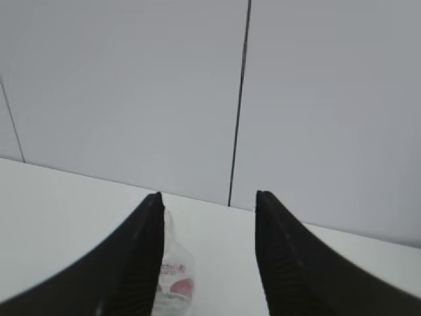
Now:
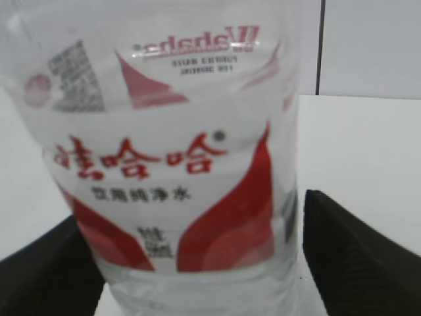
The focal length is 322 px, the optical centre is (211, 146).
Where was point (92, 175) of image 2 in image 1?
moved
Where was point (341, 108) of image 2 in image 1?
[239, 222]
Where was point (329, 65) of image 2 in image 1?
[235, 192]
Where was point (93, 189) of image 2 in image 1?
moved
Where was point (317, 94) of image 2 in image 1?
[227, 206]
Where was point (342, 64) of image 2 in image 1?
[242, 192]
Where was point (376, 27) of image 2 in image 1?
[262, 179]
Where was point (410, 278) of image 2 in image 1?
on the gripper
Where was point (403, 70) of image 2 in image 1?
hidden
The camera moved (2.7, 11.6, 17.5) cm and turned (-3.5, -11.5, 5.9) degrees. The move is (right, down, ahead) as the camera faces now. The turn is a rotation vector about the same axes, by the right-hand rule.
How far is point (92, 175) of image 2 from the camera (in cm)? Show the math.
Same point in image 1: it moved, so can't triangulate
Depth ≈ 6.4 cm
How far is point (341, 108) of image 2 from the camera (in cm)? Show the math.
Same point in image 1: (239, 222)
Lens distortion: small
With the camera's turn undone = (239, 222) rotated by (3.5, 11.5, -5.9) degrees = (312, 197)
Disparity in y = 197 - 108 = 89 px
Pixels from centre = 197 - 146 = 51 px
Depth = (focal length × move down - pixels from centre × move ahead) / disparity = (322 × 11.6 - 51 × 17.5) / 89 = (3735.2 - 892.5) / 89 = 2842.7 / 89 = 31.9 cm
